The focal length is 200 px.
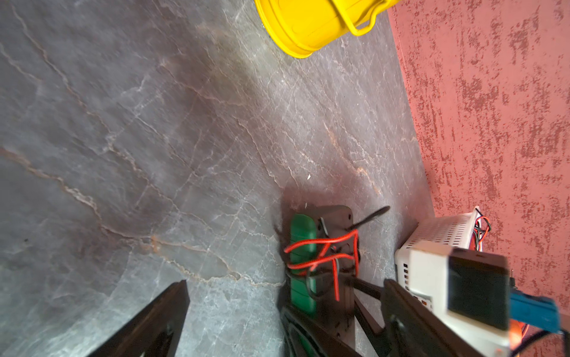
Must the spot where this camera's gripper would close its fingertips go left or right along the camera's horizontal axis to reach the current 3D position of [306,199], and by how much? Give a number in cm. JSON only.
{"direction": "right", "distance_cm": 2.6}

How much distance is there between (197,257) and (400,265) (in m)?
0.377

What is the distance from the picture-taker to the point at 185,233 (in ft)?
0.437

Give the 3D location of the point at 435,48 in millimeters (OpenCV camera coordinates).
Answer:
(302, -239, 396)

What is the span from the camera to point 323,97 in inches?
9.44

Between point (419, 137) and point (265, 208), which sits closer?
point (265, 208)

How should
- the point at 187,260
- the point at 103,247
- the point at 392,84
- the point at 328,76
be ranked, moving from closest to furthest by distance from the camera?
the point at 103,247, the point at 187,260, the point at 328,76, the point at 392,84

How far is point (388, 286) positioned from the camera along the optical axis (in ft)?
0.294

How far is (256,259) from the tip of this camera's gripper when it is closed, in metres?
0.080

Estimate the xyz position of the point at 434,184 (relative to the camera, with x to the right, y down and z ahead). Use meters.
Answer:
(0.442, 0.020, 0.582)

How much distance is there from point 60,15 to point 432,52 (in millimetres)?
536

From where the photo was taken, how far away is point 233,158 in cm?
15.8

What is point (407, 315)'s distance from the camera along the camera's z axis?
0.076m

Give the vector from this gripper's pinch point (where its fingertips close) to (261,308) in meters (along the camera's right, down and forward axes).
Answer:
(-0.018, 0.056, 0.079)

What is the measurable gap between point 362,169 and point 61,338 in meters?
0.319

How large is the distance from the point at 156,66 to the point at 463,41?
1.668 feet

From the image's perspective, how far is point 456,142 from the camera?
47.9 centimetres

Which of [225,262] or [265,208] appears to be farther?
[265,208]

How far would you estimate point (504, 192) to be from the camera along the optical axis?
0.487 metres

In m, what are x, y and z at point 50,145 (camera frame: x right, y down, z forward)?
(-0.111, -0.014, 0.095)

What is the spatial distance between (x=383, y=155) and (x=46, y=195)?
396 mm

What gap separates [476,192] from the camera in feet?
1.731

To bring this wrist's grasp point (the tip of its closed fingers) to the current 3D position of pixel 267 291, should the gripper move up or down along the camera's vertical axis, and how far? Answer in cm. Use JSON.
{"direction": "down", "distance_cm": 4.5}

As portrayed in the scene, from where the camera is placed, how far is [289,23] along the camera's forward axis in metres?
0.170

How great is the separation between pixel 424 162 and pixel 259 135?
564 mm

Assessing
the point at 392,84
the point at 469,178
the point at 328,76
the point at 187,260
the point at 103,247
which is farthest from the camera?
the point at 469,178

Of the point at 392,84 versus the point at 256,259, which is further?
the point at 392,84
